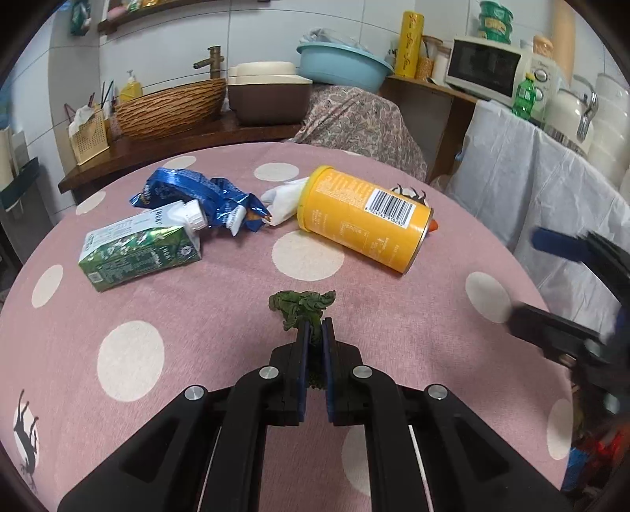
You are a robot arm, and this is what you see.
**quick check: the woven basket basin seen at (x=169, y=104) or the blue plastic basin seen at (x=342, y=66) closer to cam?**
The woven basket basin.

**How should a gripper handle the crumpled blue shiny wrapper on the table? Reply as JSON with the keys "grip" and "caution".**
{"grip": "pinch it lightly near the middle", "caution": "avoid pulling hard, as thin wrapping can tear"}

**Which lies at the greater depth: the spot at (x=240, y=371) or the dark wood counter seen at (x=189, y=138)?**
The dark wood counter seen at (x=189, y=138).

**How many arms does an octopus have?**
Eight arms

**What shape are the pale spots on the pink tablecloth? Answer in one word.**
Round

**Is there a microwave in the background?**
Yes, there is.

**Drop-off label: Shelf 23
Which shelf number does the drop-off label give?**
Shelf 23

